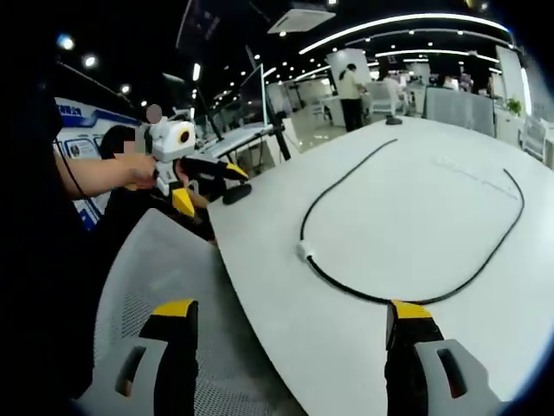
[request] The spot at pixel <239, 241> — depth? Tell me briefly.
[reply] Roughly 374 mm from the viewpoint.
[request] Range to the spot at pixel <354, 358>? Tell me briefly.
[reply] Approximately 143 mm.
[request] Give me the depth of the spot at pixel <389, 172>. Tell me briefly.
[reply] Roughly 400 mm.
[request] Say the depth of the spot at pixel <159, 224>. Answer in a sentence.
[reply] That's 307 mm.
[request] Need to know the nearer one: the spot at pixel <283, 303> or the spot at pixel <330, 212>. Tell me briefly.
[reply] Should be the spot at pixel <283, 303>.
